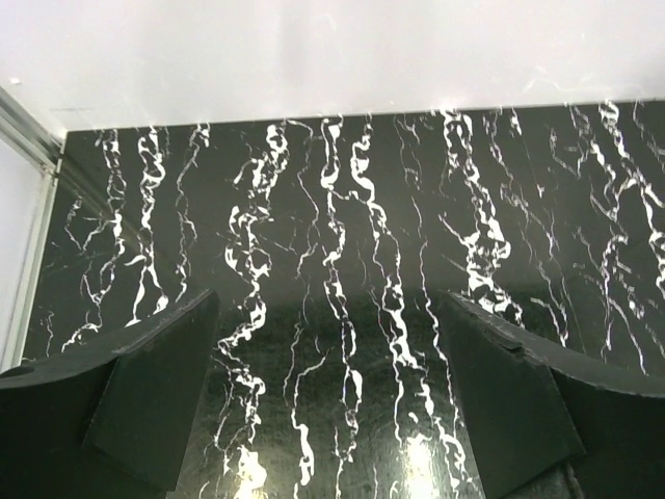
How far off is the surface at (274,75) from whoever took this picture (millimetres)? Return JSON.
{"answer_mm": 467}
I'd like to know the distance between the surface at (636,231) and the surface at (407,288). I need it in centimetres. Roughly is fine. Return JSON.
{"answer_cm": 29}
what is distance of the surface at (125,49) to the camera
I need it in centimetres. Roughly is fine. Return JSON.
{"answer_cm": 42}
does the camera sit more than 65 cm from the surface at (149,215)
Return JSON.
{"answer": false}
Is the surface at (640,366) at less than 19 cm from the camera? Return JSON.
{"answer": false}
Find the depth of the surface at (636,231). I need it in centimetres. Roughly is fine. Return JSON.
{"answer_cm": 48}
